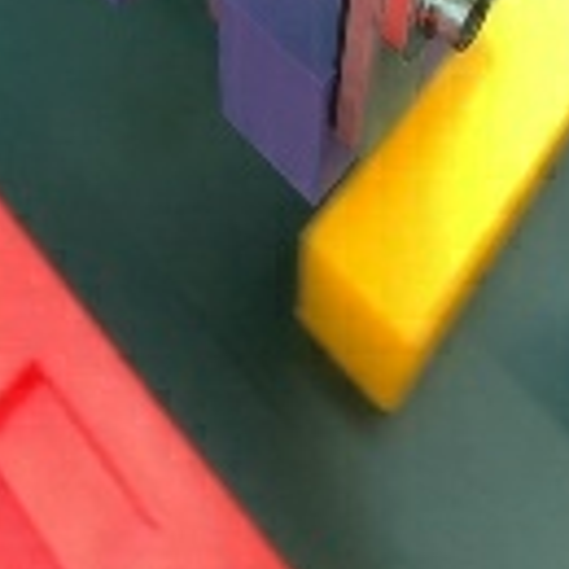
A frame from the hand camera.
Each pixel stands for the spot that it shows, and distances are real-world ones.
A straight line from point (531, 404) to point (269, 457) would be 3.2 inches long.
Point (457, 37) sits 4.7 inches from the camera.
From point (41, 334) to point (457, 37) it is 4.0 inches.
The depth of point (63, 326) is 6.2 inches.
Of point (479, 527) and point (67, 312), the one with the larger depth is point (479, 527).
Seen from the camera, of point (41, 334) and point (269, 457) the further one is point (269, 457).
The straight-line distance between point (63, 326) and point (479, 527) is 4.8 inches.
